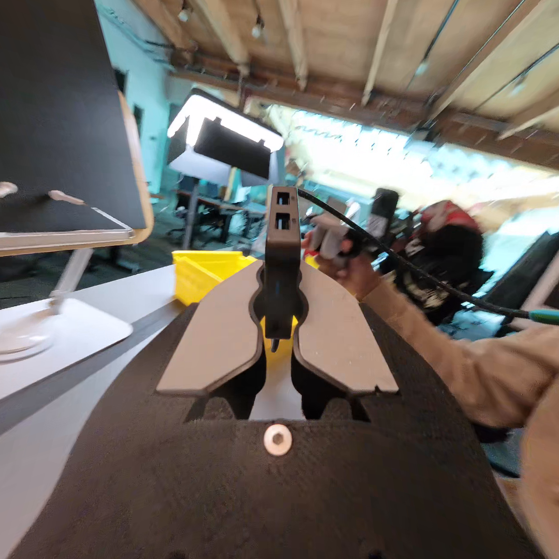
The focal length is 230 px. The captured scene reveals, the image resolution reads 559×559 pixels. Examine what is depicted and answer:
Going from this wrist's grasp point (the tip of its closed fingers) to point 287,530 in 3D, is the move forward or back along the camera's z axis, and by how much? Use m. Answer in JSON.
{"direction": "back", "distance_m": 0.105}

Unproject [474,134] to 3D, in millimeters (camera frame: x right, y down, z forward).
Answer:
(3497, -2589, 4201)

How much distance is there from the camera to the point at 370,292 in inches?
16.61

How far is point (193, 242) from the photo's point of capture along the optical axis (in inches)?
136.87

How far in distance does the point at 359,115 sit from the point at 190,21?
343.3 cm

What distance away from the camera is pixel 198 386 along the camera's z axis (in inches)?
2.52

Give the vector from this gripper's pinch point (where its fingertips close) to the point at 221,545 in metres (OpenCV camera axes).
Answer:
(-0.009, 0.051, -0.107)

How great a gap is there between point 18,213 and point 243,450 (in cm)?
33.0

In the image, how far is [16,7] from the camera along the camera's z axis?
24.4cm

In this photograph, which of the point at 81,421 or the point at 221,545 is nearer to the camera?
the point at 221,545

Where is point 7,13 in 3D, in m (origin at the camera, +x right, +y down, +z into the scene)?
(-0.274, -0.268, 0.236)

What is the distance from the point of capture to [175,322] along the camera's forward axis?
0.084 metres

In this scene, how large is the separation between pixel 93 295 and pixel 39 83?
33.3 cm

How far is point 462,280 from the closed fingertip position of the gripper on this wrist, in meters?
1.217

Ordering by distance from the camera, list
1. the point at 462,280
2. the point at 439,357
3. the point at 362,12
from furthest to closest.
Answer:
the point at 362,12 → the point at 462,280 → the point at 439,357

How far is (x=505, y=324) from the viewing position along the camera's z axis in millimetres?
656

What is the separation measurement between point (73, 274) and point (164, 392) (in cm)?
40.6

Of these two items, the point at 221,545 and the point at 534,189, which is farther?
the point at 534,189

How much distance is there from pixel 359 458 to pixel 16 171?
366 millimetres

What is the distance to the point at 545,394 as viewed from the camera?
331 mm

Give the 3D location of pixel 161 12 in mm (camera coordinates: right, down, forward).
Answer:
(-1995, -4526, 3974)

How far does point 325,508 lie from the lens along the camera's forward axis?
4.1 cm

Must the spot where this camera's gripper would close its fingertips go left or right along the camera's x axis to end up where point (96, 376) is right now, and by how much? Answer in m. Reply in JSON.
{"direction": "left", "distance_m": 0.232}

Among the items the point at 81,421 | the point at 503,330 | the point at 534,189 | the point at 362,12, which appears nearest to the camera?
the point at 81,421

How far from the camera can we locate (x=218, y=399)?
0.061 metres

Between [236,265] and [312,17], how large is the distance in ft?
14.439

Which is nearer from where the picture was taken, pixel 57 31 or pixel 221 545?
pixel 221 545
